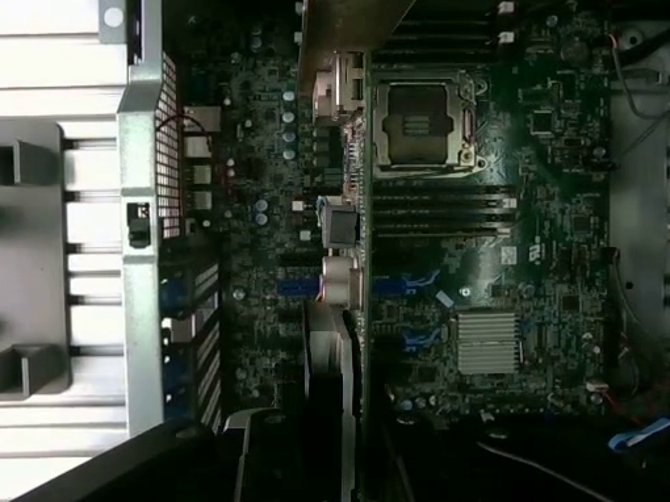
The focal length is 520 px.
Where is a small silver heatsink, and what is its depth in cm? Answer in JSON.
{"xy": [485, 342], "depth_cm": 37.6}
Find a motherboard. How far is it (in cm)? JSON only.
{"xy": [540, 239], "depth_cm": 37.8}
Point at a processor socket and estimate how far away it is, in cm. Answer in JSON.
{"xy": [421, 120], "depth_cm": 37.1}
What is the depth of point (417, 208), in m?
0.374
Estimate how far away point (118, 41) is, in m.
0.239
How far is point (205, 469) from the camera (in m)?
0.098
